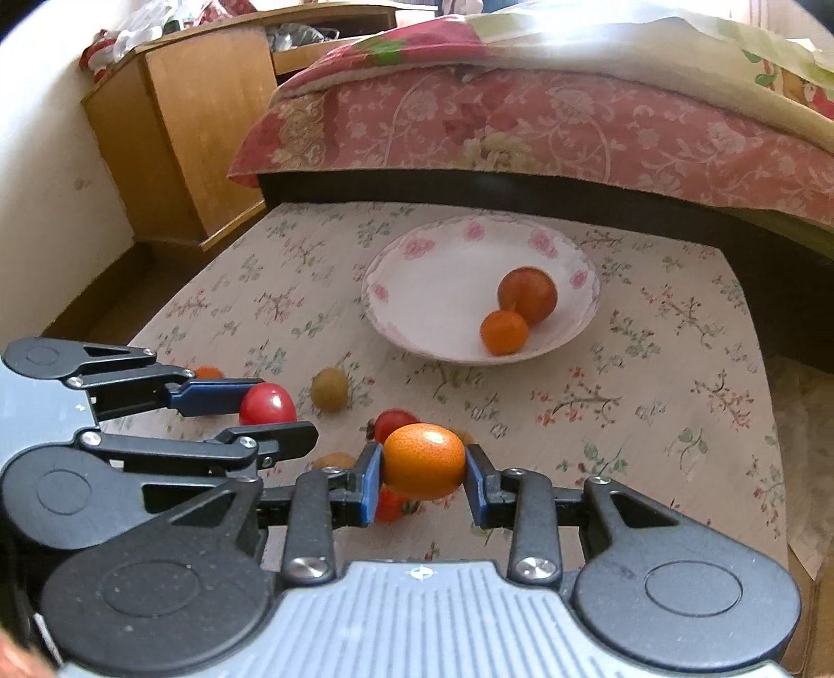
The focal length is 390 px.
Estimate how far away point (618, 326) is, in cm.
27.5
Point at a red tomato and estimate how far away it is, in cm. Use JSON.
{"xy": [267, 403], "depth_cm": 17.4}
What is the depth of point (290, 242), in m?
0.423
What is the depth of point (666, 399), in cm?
22.5
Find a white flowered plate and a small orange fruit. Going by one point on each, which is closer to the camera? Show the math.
White flowered plate: pixel (430, 288), depth ~ 32.3 cm
Small orange fruit: pixel (424, 457), depth ~ 12.8 cm
Compare the depths: 12.8 < 32.3
Answer: small orange fruit
